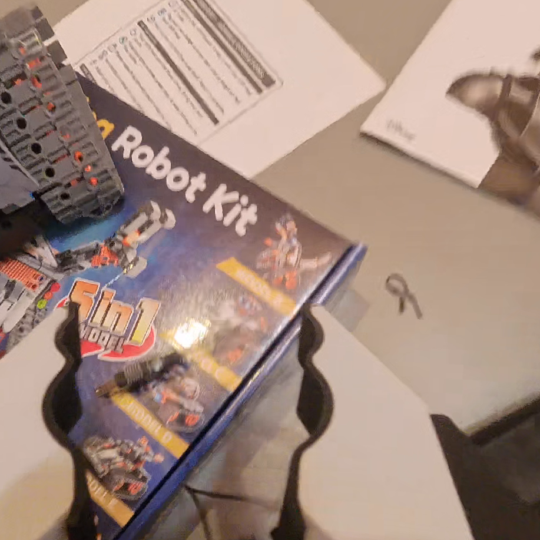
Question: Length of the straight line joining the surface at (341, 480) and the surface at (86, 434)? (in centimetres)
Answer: about 18.8 cm

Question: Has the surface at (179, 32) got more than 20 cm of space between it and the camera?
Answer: yep

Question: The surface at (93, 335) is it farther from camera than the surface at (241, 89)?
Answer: nope

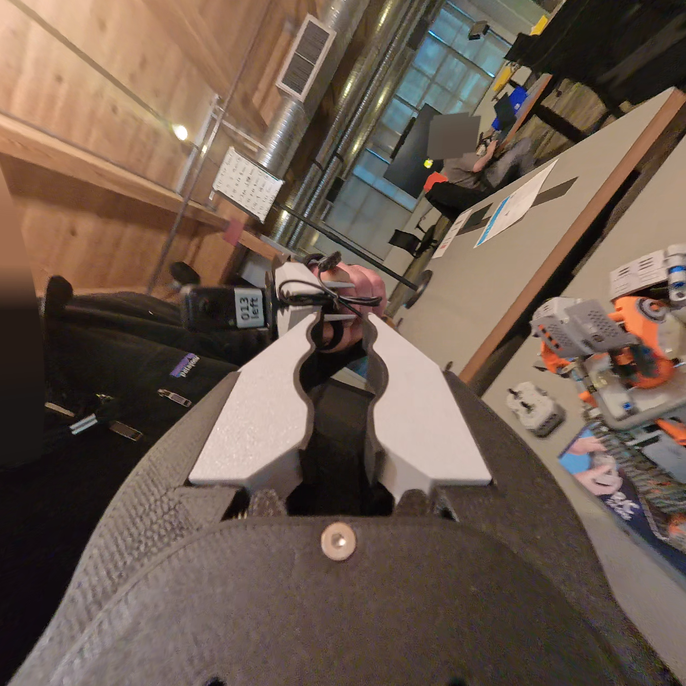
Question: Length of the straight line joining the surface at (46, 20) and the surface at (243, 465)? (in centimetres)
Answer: about 293.6 cm

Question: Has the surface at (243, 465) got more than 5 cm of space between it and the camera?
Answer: yep

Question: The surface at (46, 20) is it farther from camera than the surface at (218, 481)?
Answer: yep

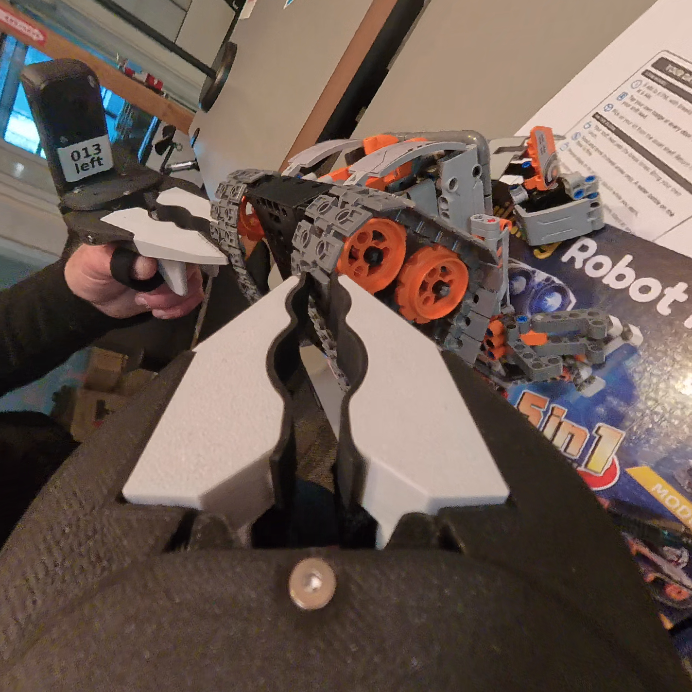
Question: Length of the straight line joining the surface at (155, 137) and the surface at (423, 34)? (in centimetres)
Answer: about 470.3 cm

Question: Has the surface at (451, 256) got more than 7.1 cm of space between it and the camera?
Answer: yep

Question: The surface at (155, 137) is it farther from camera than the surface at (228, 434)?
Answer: yep

